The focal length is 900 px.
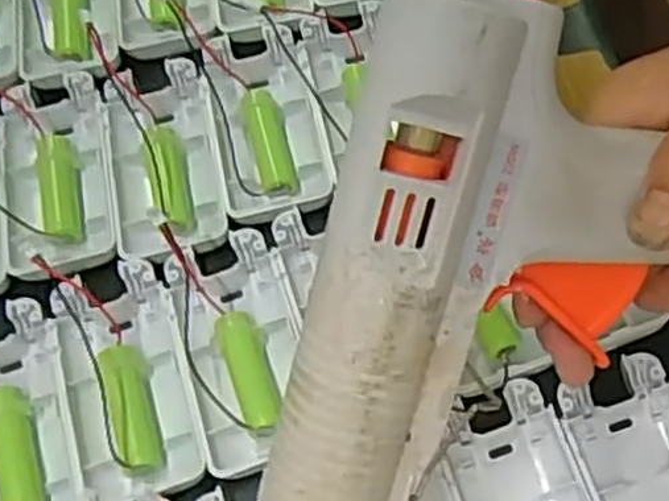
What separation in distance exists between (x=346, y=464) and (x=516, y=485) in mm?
90

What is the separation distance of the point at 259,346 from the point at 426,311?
0.394ft

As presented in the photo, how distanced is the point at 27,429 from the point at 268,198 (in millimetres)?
126

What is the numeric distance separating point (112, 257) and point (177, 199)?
35 mm

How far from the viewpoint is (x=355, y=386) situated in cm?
25.4

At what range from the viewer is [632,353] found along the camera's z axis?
324mm

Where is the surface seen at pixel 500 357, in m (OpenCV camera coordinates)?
(0.063, 0.041, 0.333)

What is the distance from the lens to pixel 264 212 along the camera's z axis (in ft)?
1.24

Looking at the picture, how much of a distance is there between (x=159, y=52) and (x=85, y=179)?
2.61 inches

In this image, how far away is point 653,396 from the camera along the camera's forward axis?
322 mm

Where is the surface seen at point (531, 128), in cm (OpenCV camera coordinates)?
(5.5, -3.4, 24.7)

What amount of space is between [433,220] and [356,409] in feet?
0.19

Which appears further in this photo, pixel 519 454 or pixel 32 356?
pixel 32 356

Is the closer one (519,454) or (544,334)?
(544,334)

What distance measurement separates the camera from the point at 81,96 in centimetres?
41.4

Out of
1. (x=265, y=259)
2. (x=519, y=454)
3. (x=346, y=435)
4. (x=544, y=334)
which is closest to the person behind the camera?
(x=346, y=435)

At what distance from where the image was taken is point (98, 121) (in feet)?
1.35

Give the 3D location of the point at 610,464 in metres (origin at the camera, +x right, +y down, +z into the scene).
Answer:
(0.101, 0.079, 0.318)

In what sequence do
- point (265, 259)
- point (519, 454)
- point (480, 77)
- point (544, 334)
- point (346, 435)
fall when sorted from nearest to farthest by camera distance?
point (480, 77) < point (346, 435) < point (544, 334) < point (519, 454) < point (265, 259)

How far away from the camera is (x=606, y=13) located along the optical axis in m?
1.00

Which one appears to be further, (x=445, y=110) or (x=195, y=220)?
(x=195, y=220)

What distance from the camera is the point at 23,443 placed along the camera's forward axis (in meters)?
0.35

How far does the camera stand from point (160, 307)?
37.2 centimetres
